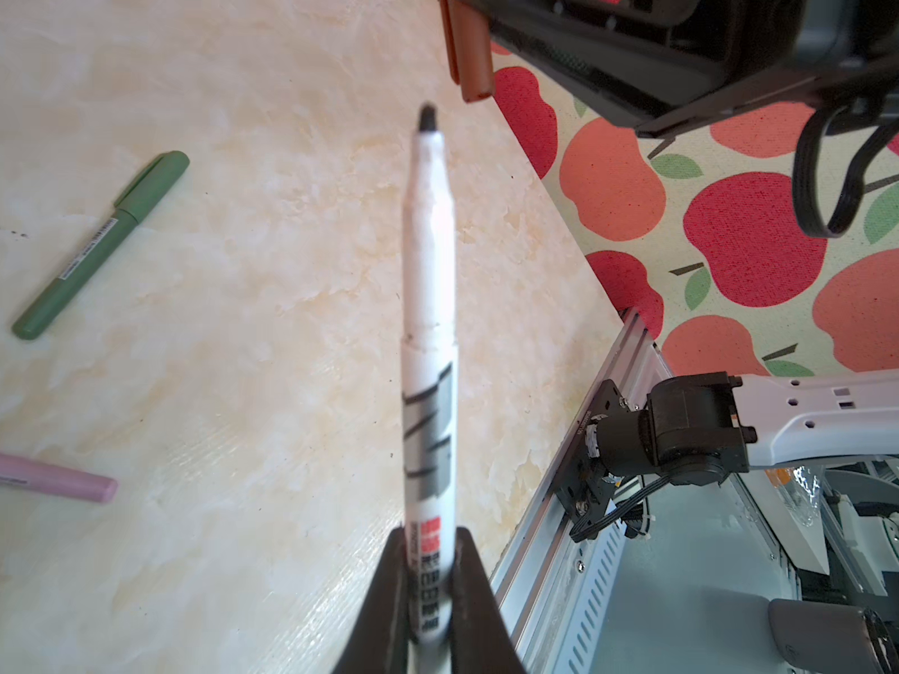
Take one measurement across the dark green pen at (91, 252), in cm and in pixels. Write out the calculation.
True size ≈ 13.7 cm
Opposite edges: (18, 336), (180, 151)
Size in pixels = sqrt((180 - 18)^2 + (336 - 151)^2) = 246 px
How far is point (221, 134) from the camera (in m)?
0.29
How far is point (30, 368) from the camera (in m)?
0.18
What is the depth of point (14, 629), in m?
0.16
